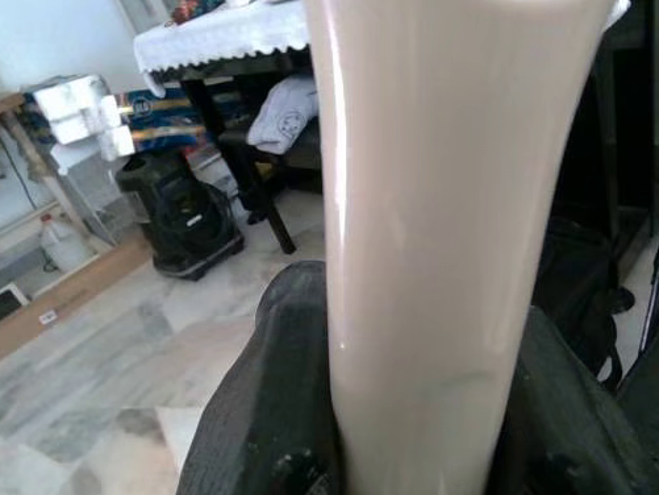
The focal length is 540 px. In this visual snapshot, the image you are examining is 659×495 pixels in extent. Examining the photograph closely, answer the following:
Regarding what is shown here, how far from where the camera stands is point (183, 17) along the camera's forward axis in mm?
1442

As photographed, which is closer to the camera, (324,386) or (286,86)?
(324,386)

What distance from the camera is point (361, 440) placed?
6.1cm

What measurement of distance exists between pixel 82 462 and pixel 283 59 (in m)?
1.036

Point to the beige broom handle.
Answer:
(420, 187)

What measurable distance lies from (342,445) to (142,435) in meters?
1.313

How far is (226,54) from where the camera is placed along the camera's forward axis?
133.0 centimetres

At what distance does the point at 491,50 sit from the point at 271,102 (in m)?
1.295

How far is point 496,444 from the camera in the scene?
63 mm

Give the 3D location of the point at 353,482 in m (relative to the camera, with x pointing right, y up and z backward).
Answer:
(0.003, -0.029, -0.065)

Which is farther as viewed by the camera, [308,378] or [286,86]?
[286,86]

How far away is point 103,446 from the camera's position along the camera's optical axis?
1.245 metres

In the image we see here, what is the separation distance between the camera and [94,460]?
1.223 meters

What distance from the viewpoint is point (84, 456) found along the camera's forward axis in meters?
1.241

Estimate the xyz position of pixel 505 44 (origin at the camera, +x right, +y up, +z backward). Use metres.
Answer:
(0.018, 0.020, -0.052)

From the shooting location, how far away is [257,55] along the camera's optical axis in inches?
50.18

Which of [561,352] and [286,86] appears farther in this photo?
[286,86]
